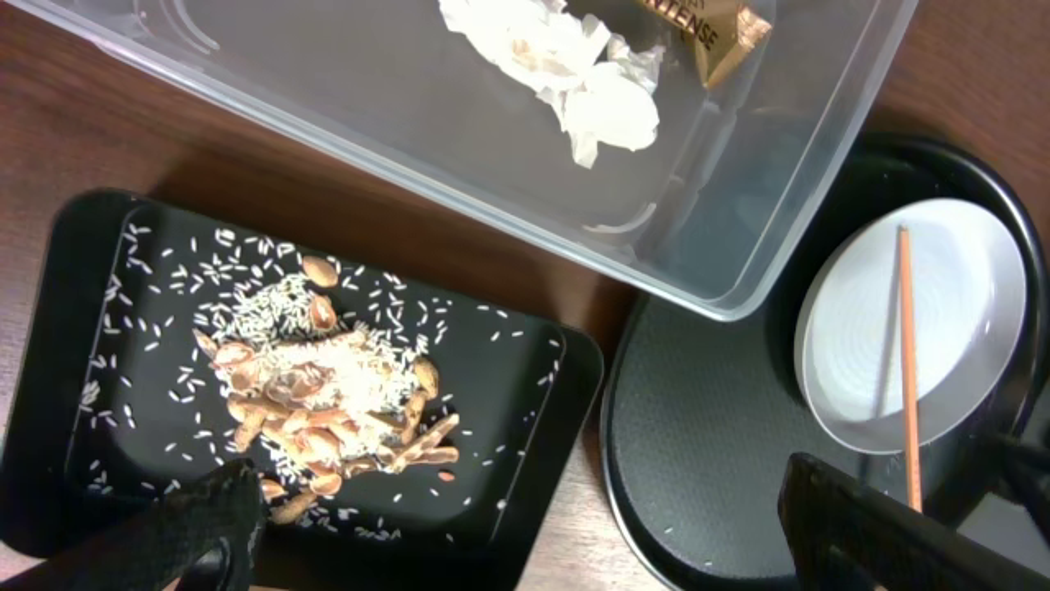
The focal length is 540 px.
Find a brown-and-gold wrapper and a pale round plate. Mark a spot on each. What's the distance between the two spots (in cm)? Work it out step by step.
Brown-and-gold wrapper: pixel (724, 27), depth ≈ 28.0 cm
Pale round plate: pixel (968, 268), depth ≈ 38.7 cm
Difference in the image plane ≈ 25.1 cm
Depth difference = 38.7 - 28.0 = 10.7 cm
Straight-line distance = √(difference in the image plane² + depth difference²) = √(25.1² + 10.7²) = 27.3 cm
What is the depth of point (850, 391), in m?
0.391
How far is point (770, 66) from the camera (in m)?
0.299
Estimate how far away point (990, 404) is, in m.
0.427
